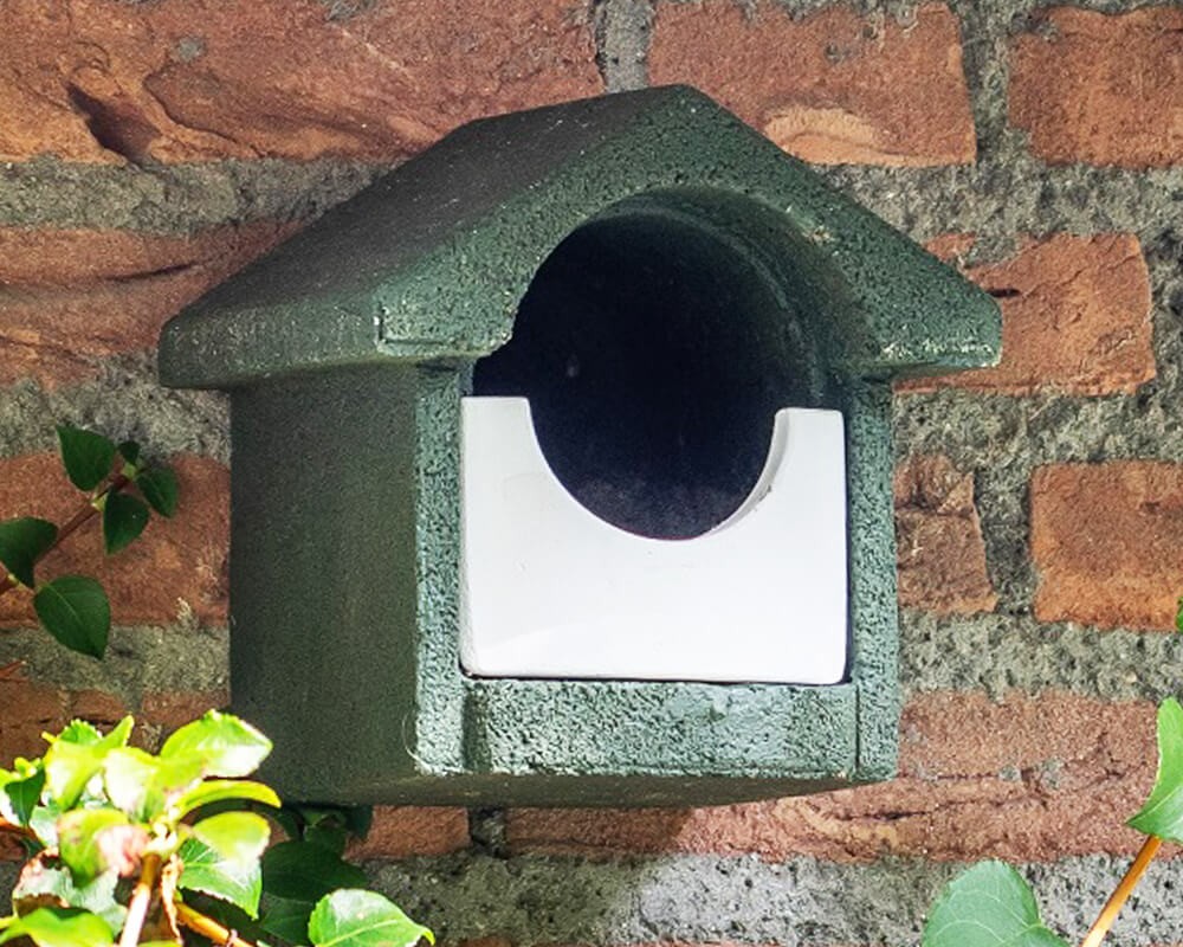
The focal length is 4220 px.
Question: Can u tell how long the red brick located at 932,797 is
Report lengths in m. Roughly is fine.
Answer: The span of the red brick located at 932,797 along its longest direction is 0.2 m.

